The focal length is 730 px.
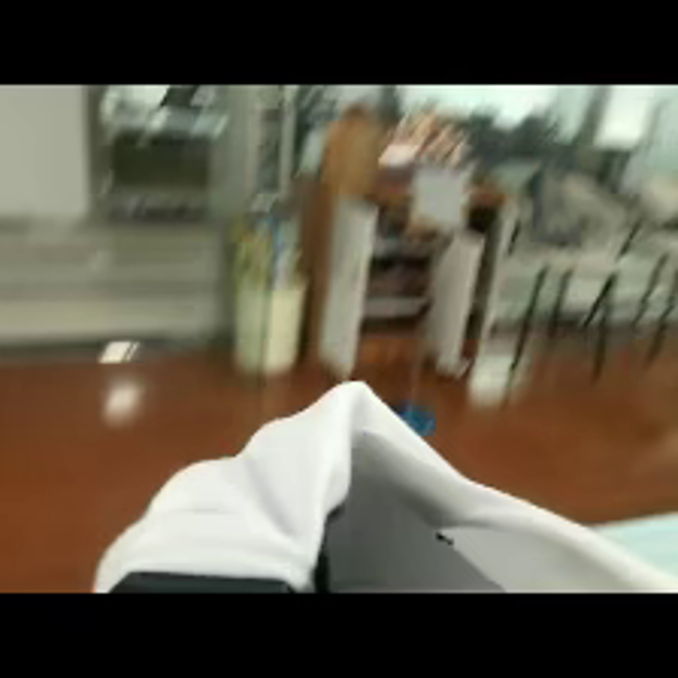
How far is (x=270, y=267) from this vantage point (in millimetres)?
2543

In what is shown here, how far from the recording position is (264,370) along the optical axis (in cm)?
267.5
